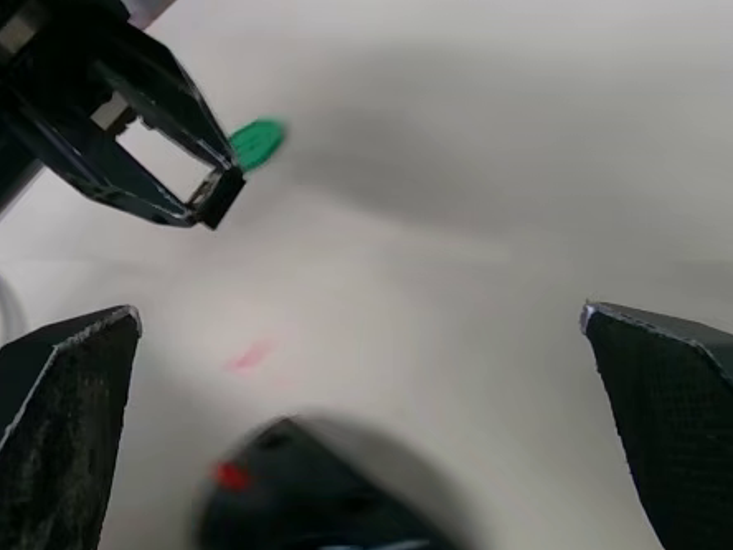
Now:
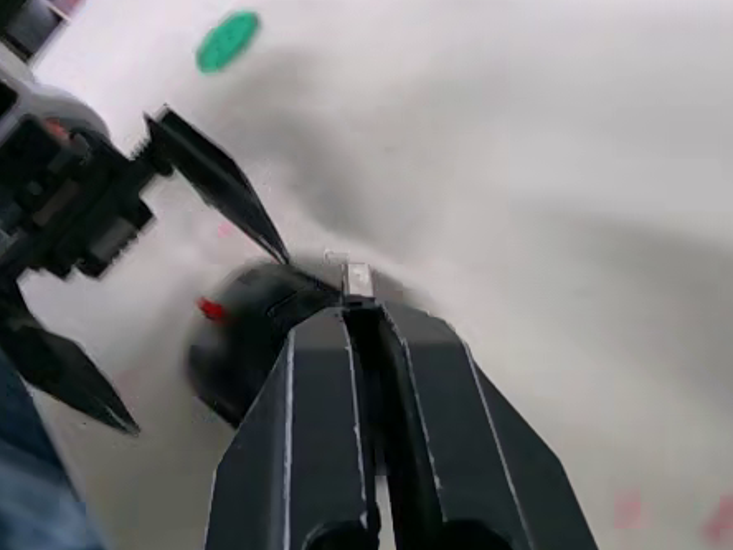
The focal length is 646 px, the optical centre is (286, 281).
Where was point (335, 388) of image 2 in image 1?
on the gripper
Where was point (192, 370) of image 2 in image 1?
[197, 523]
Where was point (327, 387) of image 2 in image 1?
on the gripper
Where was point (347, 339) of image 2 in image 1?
on the gripper
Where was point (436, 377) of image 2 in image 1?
on the gripper
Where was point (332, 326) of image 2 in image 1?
on the gripper
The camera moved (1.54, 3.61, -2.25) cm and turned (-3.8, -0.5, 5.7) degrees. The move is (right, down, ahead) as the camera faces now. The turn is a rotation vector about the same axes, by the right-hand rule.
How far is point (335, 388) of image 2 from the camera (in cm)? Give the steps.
Same point in image 1: it moves with the camera, so can't triangulate
Estimated depth ≈ 7.0 cm
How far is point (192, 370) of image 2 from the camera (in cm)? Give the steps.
Same point in image 1: (197, 523)
Lens distortion: small
Corrected for the turn = (197, 523) rotated by (3.8, 0.5, -5.7) degrees = (226, 482)
Parallax in y = 482 - 370 = 112 px
Pixels from centre = 482 - 281 = 201 px
Depth = (focal length · move down - pixels from centre · move ahead) / parallax = (646 · 3.61 - 201 · (-2.25)) / 112 = (2332.06 - (-452.25)) / 112 = 2784.31 / 112 = 24.9 cm
